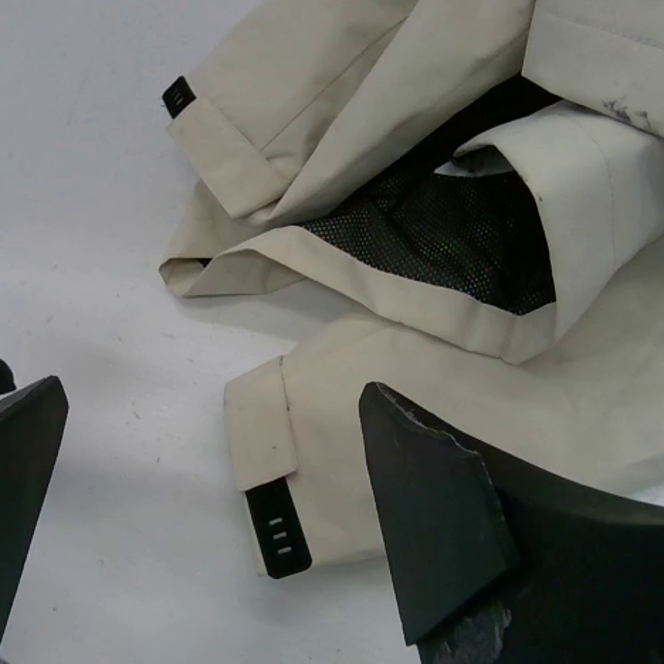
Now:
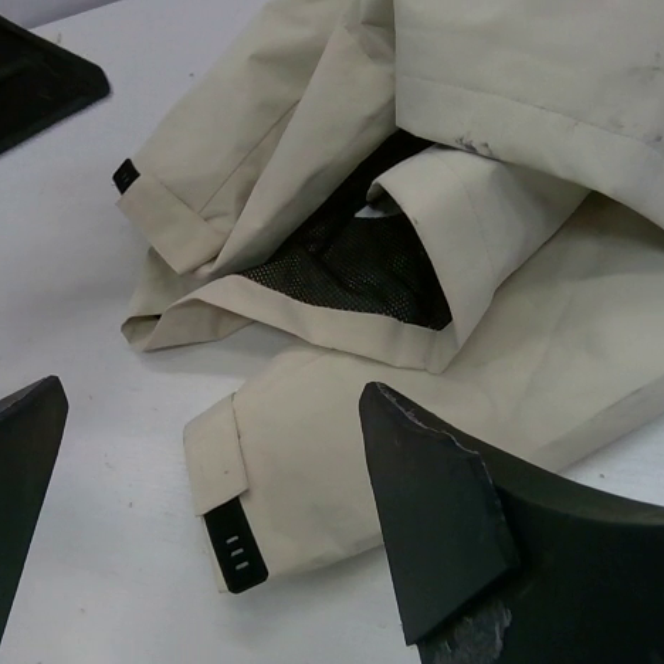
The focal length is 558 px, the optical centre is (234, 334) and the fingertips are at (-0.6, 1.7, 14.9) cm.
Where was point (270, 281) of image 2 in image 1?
[335, 238]
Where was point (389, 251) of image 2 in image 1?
[471, 218]
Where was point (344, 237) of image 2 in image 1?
[419, 195]
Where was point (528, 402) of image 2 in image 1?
[620, 411]
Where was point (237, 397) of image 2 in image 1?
[286, 361]
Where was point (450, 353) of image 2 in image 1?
[539, 345]
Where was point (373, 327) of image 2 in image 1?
[447, 303]
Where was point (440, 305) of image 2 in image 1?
[527, 288]
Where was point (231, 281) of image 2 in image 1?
[292, 234]
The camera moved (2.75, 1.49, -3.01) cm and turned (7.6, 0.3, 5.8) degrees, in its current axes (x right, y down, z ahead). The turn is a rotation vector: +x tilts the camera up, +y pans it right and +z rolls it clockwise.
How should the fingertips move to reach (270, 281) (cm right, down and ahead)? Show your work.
Same point in image 1: (335, 238)
Lens distortion: small
Without the rotation = (335, 238) rotated by (-7.6, -0.3, -5.8) degrees = (324, 304)
Shift in x = 324 - 270 = 54 px
Pixels from centre = 324 - 234 = 90 px
Depth = (focal length * move right - pixels from centre * move ahead) / shift = (558 * 2.75 - 90 * (-3.01)) / 54 = (1534.5 - (-270.9)) / 54 = 1805.4 / 54 = 33.4 cm
Right of the camera = (x - centre x) * depth / focal length = (270 - 234) * 33.4 / 558 = 2.2 cm
Down from the camera = (y - centre y) * depth / focal length = (281 - 334) * 33.4 / 558 = -3.2 cm
Offset = (right, down, depth) - fingertips = (2.2, -3.2, 33.4) - (-0.6, 1.7, 14.9) = (2.8, -4.9, 18.5) cm
Between the fingers? no
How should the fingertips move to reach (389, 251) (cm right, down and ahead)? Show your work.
Same point in image 1: (471, 218)
Lens distortion: small
Without the rotation = (471, 218) rotated by (-7.6, -0.3, -5.8) degrees = (454, 271)
Shift in x = 454 - 389 = 65 px
Pixels from centre = 454 - 234 = 220 px
Depth = (focal length * move right - pixels from centre * move ahead) / shift = (558 * 2.75 - 220 * (-3.01)) / 65 = (1534.5 - (-662.2)) / 65 = 2196.7 / 65 = 33.8 cm
Right of the camera = (x - centre x) * depth / focal length = (389 - 234) * 33.8 / 558 = 9.4 cm
Down from the camera = (y - centre y) * depth / focal length = (251 - 334) * 33.8 / 558 = -5.0 cm
Offset = (right, down, depth) - fingertips = (9.4, -5.0, 33.8) - (-0.6, 1.7, 14.9) = (10.0, -6.7, 18.9) cm
Between the fingers? no
